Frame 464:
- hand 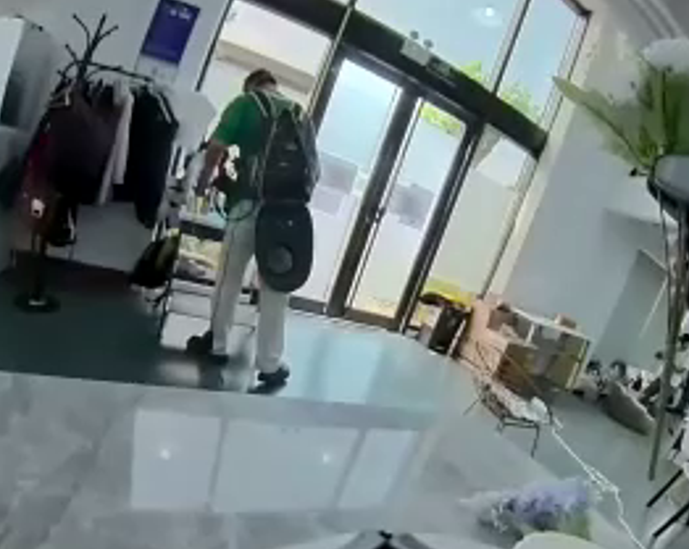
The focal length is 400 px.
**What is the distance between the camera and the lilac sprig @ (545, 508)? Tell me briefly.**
Close to 1.4 ft.

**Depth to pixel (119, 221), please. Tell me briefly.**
8.9 ft from the camera.

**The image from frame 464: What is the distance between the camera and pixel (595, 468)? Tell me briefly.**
Maybe 7.8 ft.

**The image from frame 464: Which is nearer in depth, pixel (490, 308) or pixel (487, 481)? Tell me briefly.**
Should be pixel (487, 481).

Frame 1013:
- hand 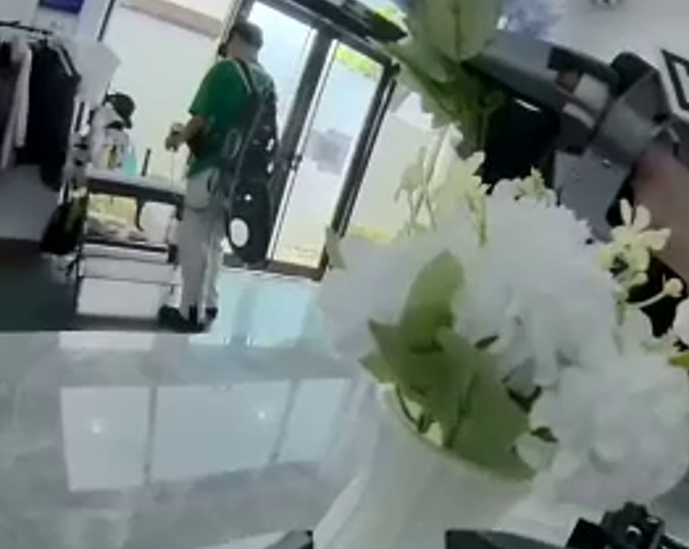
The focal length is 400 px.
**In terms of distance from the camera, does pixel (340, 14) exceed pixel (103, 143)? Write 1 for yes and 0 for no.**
1

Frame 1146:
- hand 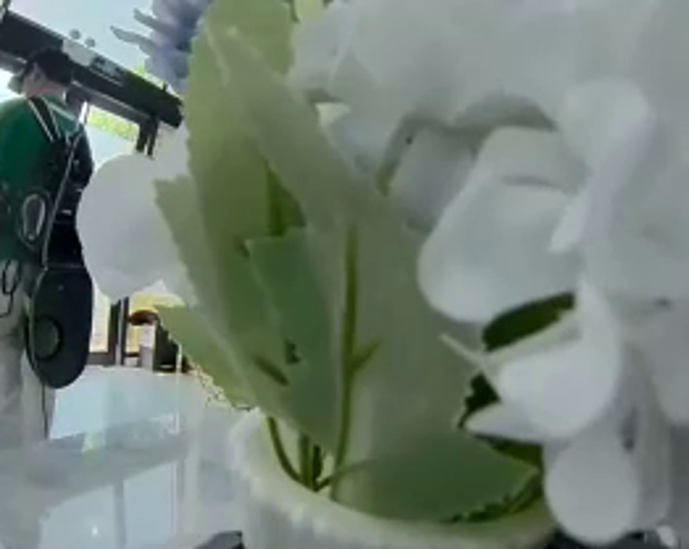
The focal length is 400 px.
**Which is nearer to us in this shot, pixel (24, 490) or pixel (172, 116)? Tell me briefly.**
pixel (24, 490)

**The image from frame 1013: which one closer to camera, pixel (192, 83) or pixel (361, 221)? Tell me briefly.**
Pixel (192, 83).

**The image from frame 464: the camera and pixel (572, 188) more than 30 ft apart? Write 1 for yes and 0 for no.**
0

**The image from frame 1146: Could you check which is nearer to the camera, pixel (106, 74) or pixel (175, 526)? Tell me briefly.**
The closer one is pixel (175, 526).

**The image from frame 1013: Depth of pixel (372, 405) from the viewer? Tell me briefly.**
2.0 ft from the camera.

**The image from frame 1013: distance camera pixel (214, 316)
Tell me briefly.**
8.3 ft, roughly.

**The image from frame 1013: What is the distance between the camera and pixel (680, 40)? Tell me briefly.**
Around 10.9 ft.

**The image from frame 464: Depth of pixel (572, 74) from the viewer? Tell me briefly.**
13.0 ft, roughly.

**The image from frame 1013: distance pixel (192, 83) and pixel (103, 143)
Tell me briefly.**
Roughly 3.4 ft in a straight line.

